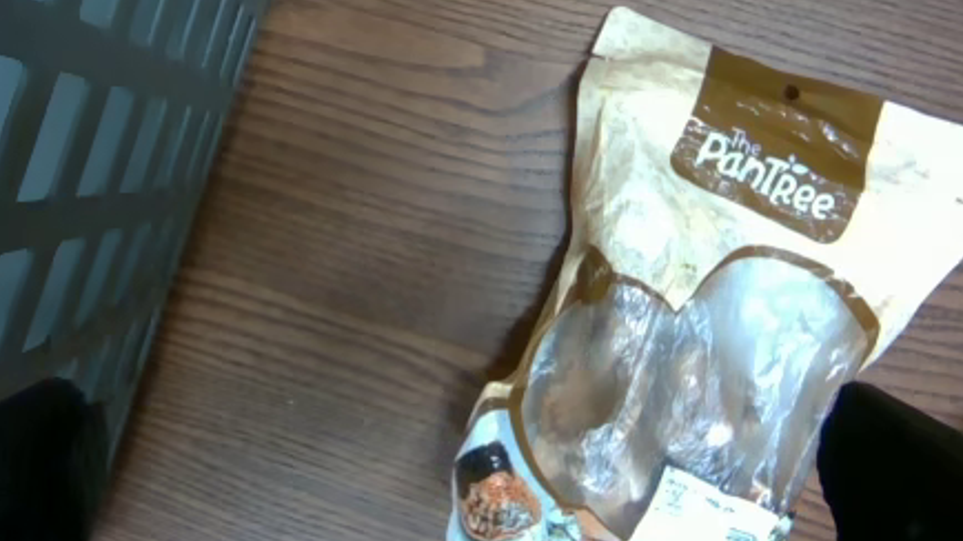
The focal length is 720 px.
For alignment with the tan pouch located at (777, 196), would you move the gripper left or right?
right
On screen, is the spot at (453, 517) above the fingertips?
no
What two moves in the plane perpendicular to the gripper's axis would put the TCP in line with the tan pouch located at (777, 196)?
right: 130 millimeters and down: 58 millimeters
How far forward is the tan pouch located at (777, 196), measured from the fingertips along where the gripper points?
173 millimeters
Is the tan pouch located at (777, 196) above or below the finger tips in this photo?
above
